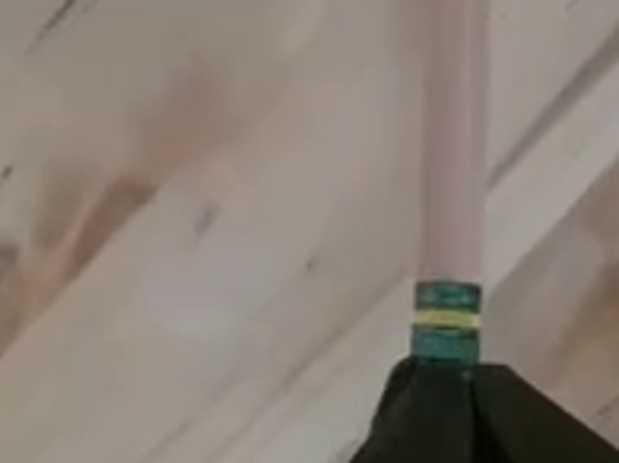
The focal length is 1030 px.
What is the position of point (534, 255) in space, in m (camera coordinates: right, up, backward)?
(0.033, -0.003, -0.148)

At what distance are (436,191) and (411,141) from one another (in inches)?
0.39

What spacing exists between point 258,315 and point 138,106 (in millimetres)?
35

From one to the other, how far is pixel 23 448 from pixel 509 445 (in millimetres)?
86

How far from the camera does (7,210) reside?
0.15 m

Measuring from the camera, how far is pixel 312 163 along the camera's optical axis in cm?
15.1

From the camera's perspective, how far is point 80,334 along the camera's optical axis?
5.86 inches

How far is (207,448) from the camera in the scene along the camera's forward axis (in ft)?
0.49

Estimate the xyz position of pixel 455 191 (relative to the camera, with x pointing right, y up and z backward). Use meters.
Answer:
(0.021, 0.006, -0.146)

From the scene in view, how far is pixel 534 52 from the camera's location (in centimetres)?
14.7

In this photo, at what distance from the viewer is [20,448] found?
0.484 ft

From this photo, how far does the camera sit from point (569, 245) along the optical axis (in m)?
0.15

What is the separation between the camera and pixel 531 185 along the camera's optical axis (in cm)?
14.8

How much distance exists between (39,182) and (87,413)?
0.03 metres

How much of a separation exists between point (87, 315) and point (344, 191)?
41 millimetres

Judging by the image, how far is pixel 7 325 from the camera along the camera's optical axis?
0.487ft

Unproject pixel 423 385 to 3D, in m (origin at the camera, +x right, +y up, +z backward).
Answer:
(0.011, -0.015, -0.099)

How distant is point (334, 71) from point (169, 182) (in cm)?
2.9
